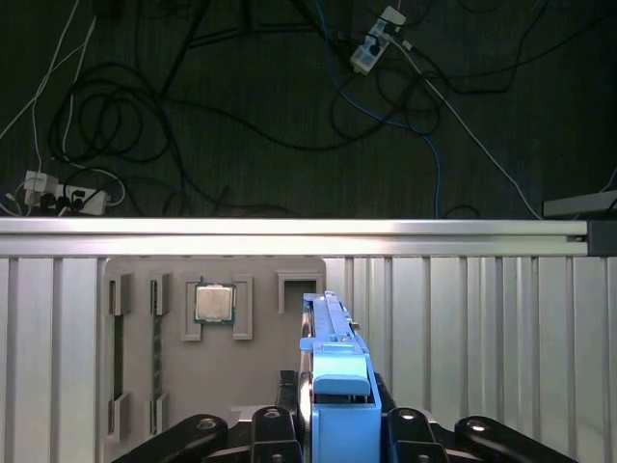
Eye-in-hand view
If the photo were rotated 180 degrees, which side of the chip near [214, 304] would the disk be on, left or right?
Answer: left
Taking horizontal pixel position as a number rising toward the right, does the disk score higher than the chip near [214, 304]?
Answer: yes
A shout from the camera bounces off each object. Which of the chip near [214, 304] or the disk sends its echo back quicker?
Answer: the disk
